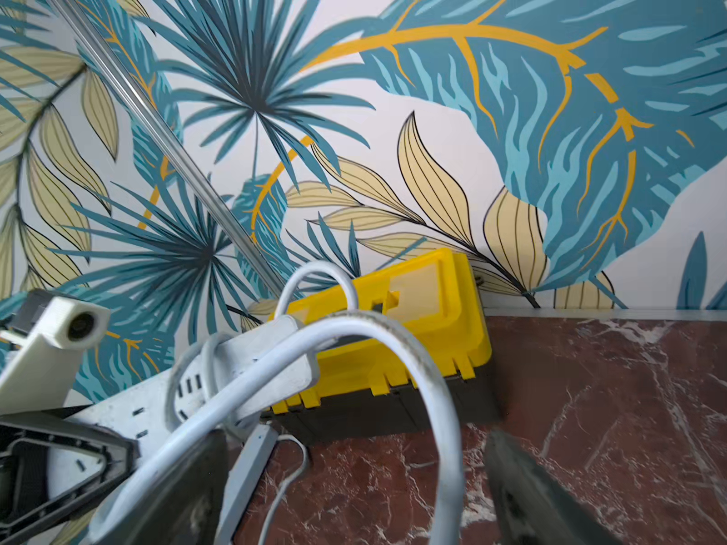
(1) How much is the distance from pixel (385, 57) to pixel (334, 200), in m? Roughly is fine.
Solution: 0.26 m
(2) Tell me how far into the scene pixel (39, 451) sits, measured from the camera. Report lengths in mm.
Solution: 178 mm
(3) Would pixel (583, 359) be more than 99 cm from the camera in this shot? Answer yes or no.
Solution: no
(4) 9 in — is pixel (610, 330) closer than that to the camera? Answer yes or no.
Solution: no
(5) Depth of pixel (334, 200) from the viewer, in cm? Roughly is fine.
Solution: 61 cm
